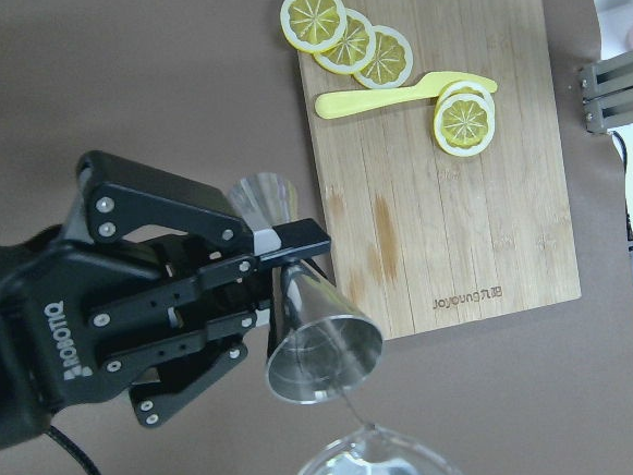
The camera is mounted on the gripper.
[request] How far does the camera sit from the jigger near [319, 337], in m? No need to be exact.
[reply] 0.21 m
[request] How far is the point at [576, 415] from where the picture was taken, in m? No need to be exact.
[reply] 0.52 m
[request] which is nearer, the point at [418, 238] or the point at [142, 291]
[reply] the point at [142, 291]
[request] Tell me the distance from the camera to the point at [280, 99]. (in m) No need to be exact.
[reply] 0.46 m
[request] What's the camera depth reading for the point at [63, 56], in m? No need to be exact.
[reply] 0.43 m
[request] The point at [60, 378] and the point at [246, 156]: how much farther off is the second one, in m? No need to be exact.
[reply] 0.27 m
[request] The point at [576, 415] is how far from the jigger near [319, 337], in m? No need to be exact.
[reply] 0.43 m
